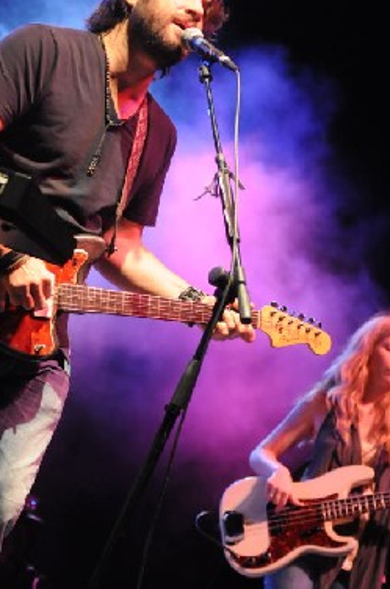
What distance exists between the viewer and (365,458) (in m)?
4.22

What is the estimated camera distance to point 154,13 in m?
3.47

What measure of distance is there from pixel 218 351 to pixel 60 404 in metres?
4.63

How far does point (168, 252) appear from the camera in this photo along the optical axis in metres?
7.72

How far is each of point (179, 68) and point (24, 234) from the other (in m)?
6.05

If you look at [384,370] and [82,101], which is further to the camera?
[384,370]

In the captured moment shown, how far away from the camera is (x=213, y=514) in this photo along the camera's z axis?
4.21 meters

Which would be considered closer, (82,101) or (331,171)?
(82,101)

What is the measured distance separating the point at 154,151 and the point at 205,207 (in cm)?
418

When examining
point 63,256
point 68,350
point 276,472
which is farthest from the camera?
point 276,472

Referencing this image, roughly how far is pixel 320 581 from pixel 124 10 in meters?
2.70

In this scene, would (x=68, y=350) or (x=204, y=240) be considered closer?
(x=68, y=350)

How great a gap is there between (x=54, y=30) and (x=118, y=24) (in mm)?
448

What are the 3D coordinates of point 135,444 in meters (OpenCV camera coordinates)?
(-0.53, 1.34, 7.46)

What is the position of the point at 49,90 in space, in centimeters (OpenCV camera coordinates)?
(-55, -77, 314)

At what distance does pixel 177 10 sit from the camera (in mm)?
3476

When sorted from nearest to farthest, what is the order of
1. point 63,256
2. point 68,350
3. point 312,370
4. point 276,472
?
point 63,256 → point 68,350 → point 276,472 → point 312,370

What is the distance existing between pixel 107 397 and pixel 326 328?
2060 millimetres

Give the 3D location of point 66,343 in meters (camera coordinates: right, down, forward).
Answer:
(-0.48, 0.18, 3.09)

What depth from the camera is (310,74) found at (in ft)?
24.9

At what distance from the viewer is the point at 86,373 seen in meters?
7.61

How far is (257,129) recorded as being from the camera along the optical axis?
7.70 meters

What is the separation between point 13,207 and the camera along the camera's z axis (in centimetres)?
200
